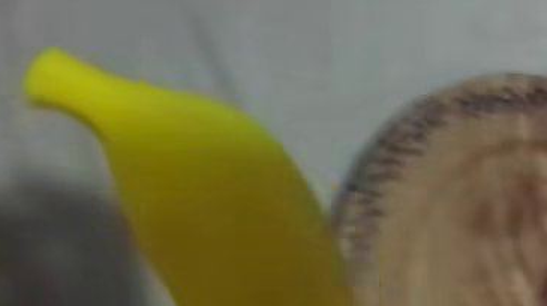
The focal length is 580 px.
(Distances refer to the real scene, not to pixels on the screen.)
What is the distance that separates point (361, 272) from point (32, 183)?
10.28 inches

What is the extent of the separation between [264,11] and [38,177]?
8.64 inches

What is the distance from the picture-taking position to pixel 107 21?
1.456 ft

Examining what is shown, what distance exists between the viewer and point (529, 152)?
0.41 metres

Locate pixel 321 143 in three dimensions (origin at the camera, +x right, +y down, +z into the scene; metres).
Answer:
(0.035, -0.007, 0.423)

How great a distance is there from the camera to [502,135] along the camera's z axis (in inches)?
16.15

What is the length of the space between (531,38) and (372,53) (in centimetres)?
13.4

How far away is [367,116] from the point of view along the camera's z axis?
0.42 metres

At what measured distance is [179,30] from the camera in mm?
442

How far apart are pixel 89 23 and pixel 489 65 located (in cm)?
31.8

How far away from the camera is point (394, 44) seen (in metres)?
0.43

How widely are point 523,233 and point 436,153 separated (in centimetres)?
8.9

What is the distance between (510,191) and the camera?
403 mm

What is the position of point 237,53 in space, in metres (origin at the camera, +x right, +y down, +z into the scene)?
(-0.027, -0.076, 0.437)

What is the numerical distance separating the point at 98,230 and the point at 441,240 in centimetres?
25.4

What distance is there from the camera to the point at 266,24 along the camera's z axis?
440 millimetres

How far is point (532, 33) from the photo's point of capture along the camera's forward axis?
43.0cm

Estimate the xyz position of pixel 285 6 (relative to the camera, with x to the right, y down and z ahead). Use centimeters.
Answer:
(1.0, -11.3, 44.1)
